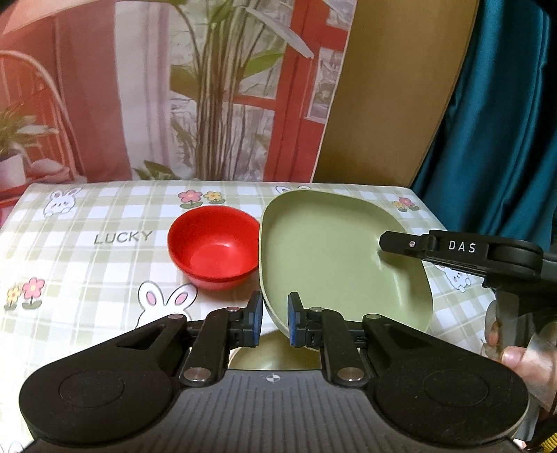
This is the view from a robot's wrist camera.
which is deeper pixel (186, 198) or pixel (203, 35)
pixel (186, 198)
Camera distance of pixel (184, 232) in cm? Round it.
31 centimetres
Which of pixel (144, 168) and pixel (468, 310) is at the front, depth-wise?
pixel (468, 310)
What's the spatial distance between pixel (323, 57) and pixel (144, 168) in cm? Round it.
40 centimetres
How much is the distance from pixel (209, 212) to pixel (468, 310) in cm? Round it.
45 centimetres
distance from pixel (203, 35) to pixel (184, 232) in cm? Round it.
31 centimetres
